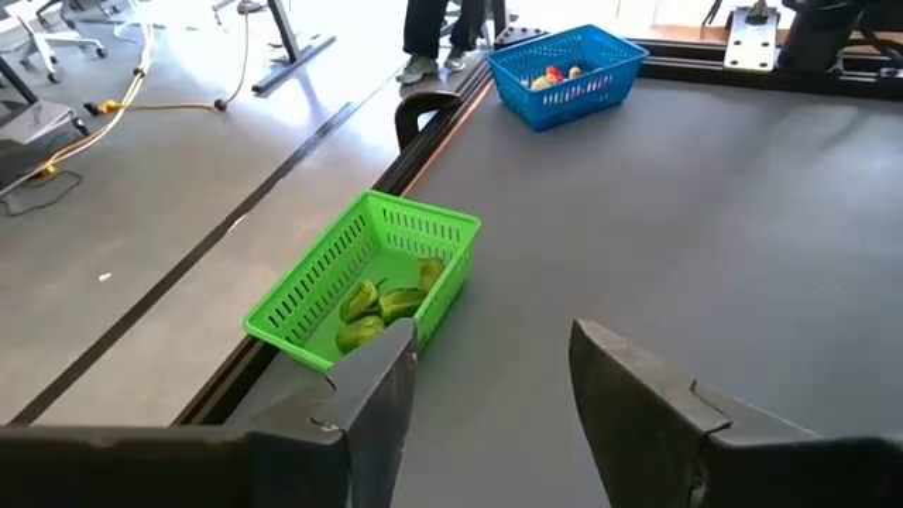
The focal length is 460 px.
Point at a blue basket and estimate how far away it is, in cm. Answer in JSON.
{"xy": [584, 47], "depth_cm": 58.6}
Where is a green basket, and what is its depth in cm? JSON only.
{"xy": [390, 230], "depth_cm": 40.2}
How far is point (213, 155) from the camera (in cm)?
229.8
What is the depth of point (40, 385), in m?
1.46
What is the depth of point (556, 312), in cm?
35.4
